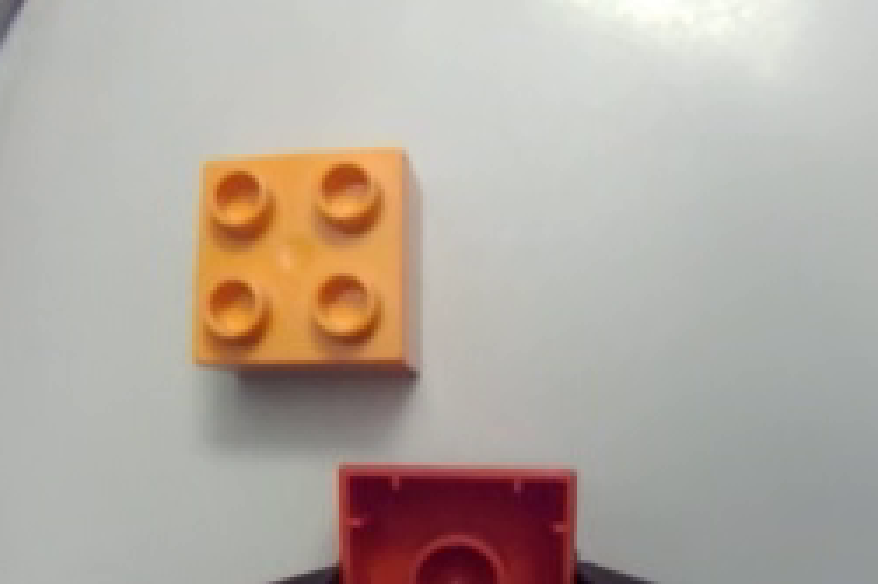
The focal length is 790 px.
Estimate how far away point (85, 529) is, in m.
0.130
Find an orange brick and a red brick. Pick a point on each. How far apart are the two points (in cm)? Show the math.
Orange brick: pixel (309, 260), depth ~ 11.1 cm
Red brick: pixel (456, 582), depth ~ 10.6 cm
Gap across the image ~ 4.9 cm
Depth gap = 11.1 - 10.6 = 0.5 cm
Total distance = sqrt(gap across the image**2 + depth gap**2) = sqrt(4.9**2 + 0.5**2) = 4.9 cm
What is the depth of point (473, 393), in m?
0.127
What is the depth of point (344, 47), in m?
0.134
